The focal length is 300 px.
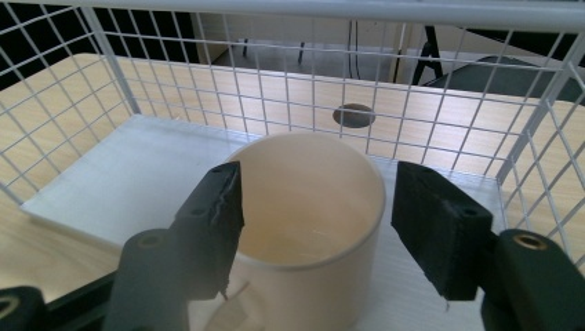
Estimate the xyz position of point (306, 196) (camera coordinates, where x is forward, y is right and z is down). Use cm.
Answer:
(19.8, 1.0, 2.0)

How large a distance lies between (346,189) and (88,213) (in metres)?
0.224

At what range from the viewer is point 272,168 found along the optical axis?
186 millimetres

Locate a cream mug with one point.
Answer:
(311, 207)

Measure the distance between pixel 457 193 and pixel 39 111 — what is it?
525 mm

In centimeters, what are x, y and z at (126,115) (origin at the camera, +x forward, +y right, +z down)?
(38.9, -21.5, -6.7)

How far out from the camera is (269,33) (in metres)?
2.213

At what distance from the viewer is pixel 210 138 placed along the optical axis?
1.052 feet

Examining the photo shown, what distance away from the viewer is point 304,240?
8.42 inches

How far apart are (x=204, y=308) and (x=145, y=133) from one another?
21.8 cm

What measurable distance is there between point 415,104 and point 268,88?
190 millimetres

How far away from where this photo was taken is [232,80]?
0.436 metres

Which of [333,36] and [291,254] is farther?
[333,36]

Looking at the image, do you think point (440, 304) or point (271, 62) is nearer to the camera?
point (440, 304)

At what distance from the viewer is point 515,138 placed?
302 mm

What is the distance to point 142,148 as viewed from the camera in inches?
12.56

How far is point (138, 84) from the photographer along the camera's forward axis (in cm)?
44.7

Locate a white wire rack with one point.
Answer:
(276, 83)
